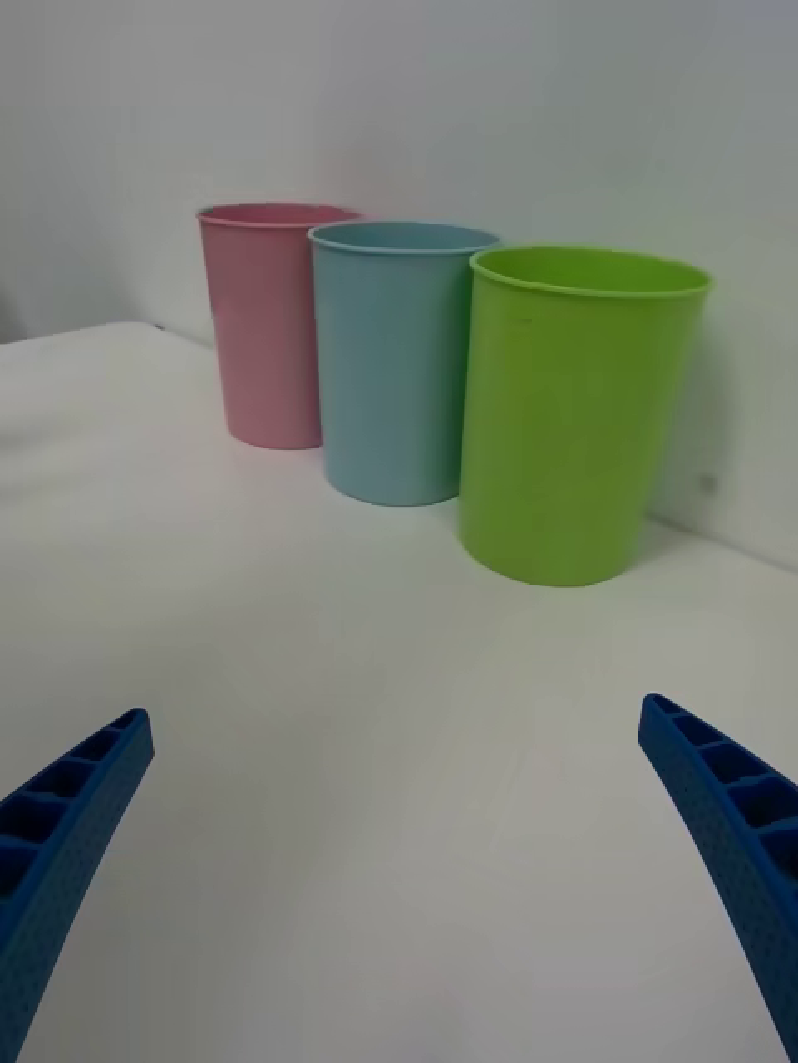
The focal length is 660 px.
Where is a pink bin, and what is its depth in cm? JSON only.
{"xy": [268, 331], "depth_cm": 62.2}
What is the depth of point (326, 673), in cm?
42.0
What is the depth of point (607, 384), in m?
0.415
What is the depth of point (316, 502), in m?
0.602
